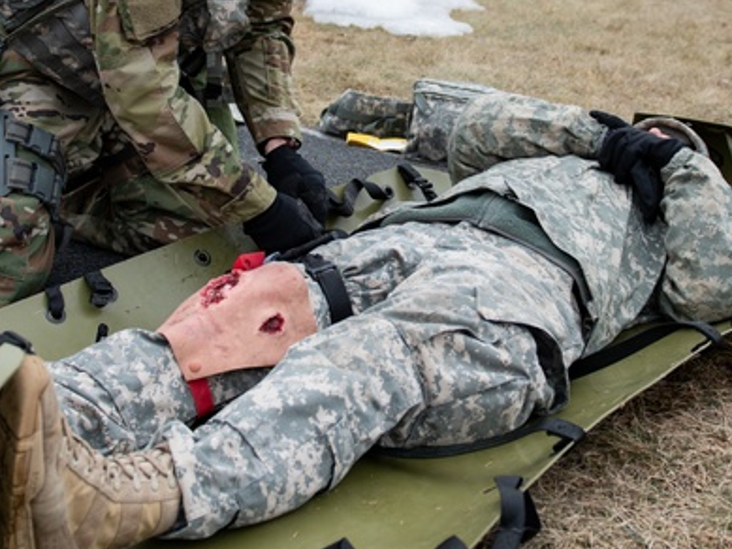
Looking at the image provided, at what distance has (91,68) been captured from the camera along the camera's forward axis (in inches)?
135

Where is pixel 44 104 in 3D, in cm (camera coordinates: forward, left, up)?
(345, 95, 50)

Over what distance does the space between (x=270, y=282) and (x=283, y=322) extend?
0.10 m

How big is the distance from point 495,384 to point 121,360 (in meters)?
0.78

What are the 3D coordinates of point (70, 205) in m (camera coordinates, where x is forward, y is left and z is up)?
(3.88, 0.97, 0.23)

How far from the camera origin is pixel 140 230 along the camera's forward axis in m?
3.83

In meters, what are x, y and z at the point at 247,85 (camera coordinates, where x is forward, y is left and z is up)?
(3.98, 0.40, 0.65)

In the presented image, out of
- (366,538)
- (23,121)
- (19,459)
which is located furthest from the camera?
(23,121)

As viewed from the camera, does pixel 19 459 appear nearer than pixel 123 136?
Yes

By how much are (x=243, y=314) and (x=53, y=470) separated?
0.70 meters

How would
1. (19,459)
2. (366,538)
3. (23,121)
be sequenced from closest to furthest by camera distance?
(19,459) → (366,538) → (23,121)

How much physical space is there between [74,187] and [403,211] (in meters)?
1.35

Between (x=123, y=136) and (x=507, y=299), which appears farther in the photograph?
(x=123, y=136)

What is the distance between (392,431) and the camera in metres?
2.53

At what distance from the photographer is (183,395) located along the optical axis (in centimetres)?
255

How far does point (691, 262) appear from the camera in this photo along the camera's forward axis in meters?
3.11

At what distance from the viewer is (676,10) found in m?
8.73

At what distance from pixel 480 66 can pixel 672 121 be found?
3.49 meters

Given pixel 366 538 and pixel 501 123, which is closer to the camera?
pixel 366 538

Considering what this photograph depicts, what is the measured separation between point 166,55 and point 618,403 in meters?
1.51

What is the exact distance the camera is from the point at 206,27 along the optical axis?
3.50 m

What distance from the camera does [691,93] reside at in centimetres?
646

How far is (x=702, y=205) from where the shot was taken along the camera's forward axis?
10.1 feet
